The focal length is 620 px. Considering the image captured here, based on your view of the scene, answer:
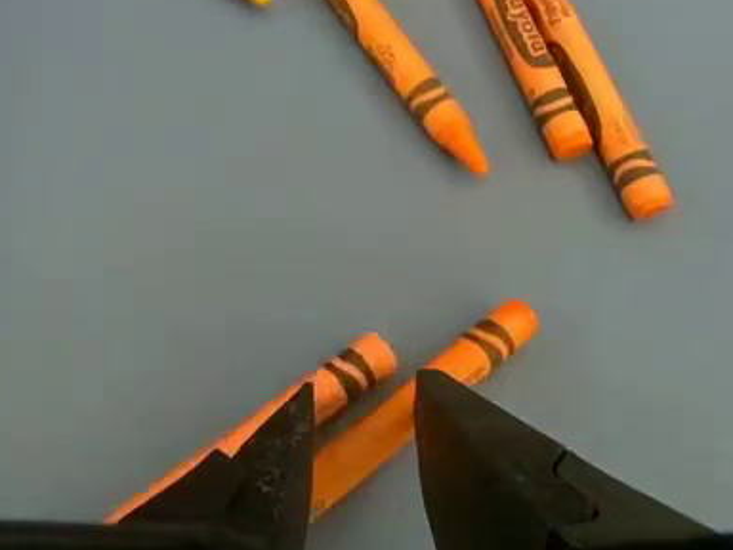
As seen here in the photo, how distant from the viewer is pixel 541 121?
146 mm

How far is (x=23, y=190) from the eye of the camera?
0.384 ft

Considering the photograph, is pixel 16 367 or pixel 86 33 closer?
pixel 16 367

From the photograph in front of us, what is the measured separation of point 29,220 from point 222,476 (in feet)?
0.26

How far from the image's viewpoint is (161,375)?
0.364 ft

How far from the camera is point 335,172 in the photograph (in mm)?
134

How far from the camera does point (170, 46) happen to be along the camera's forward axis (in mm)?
136

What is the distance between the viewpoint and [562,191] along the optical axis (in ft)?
0.48

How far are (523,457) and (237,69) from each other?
0.340 feet

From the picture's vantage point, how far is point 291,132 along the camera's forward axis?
5.31 inches

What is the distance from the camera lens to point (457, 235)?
13.5cm

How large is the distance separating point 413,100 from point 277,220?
4.1 cm

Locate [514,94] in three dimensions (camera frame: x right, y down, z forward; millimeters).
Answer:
(34, -42, 152)

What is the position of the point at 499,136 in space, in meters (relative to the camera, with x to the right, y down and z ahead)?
(0.030, -0.032, 0.147)

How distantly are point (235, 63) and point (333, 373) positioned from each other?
73mm

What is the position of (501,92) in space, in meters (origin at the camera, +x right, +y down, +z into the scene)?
(0.031, -0.043, 0.151)

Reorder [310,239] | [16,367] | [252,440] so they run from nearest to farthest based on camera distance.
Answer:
[252,440], [16,367], [310,239]

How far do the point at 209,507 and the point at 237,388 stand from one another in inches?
2.20

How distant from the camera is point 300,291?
0.12 metres

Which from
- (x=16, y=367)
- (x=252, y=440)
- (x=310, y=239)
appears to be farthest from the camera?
(x=310, y=239)

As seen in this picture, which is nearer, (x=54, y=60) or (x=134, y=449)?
(x=134, y=449)

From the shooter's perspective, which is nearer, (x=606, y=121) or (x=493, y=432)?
(x=493, y=432)
